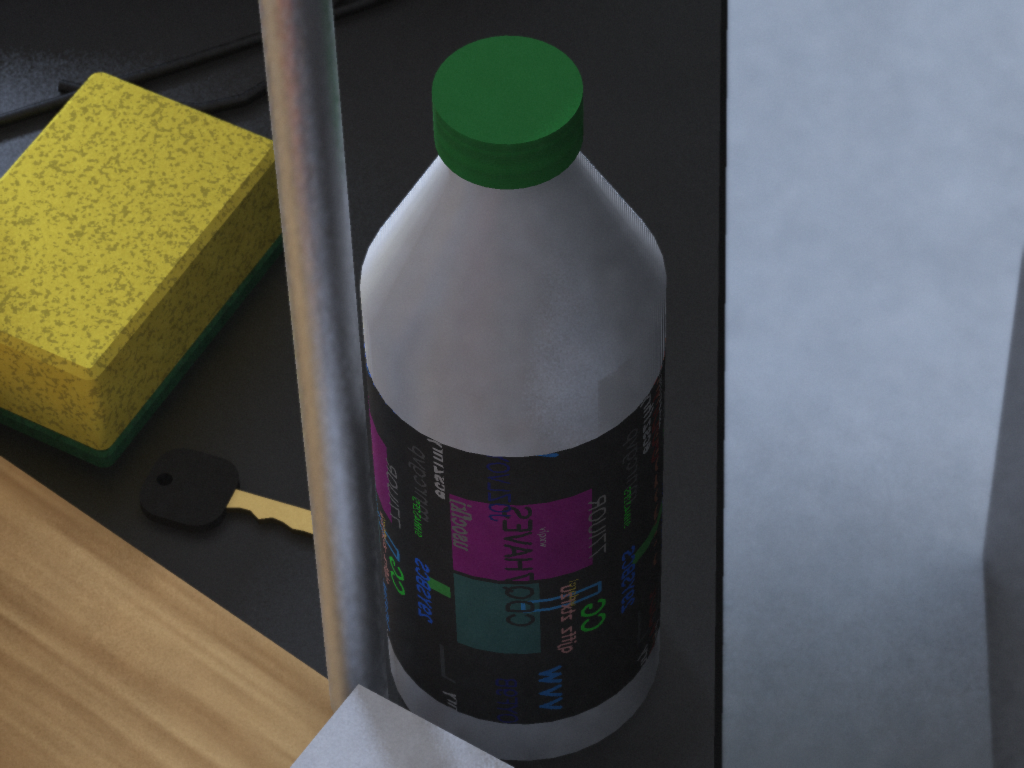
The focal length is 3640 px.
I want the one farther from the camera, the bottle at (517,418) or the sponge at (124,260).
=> The sponge.
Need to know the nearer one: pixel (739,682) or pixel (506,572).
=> Pixel (506,572).
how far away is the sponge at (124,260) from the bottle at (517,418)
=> 182 millimeters.
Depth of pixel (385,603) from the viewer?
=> 841 millimeters.
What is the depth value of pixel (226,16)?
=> 1004 millimeters.
